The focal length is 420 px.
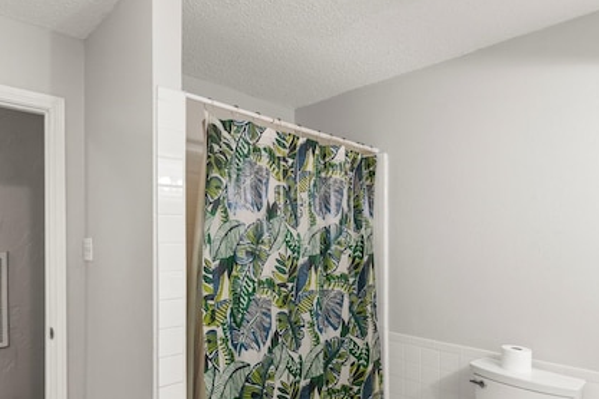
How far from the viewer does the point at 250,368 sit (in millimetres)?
1771

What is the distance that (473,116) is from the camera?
2.41 m

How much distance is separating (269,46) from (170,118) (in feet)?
3.01

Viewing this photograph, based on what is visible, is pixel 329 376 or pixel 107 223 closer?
pixel 107 223

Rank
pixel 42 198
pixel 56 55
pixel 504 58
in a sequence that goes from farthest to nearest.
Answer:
pixel 42 198
pixel 504 58
pixel 56 55

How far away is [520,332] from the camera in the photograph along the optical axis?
2160 mm

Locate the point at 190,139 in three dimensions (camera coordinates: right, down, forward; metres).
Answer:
(-0.52, -0.28, 1.96)

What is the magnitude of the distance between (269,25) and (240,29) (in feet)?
0.47

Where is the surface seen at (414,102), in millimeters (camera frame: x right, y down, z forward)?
(661, -563, 2636)

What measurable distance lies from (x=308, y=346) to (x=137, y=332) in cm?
88

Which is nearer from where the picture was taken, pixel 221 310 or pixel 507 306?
pixel 221 310

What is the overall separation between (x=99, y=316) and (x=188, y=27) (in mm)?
1428

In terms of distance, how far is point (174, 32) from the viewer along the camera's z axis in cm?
163

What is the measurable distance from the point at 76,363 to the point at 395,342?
70.9 inches

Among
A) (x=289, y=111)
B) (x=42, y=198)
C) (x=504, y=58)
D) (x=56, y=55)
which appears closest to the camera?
(x=56, y=55)

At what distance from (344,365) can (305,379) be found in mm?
312

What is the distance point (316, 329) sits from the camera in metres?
2.13

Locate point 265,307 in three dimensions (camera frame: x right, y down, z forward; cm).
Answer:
(-16, 49, 186)

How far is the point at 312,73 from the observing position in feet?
8.67

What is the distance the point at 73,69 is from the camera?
202cm

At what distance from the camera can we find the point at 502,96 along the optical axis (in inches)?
91.3

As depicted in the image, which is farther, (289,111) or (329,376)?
(289,111)

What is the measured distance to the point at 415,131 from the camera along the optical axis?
8.59 feet
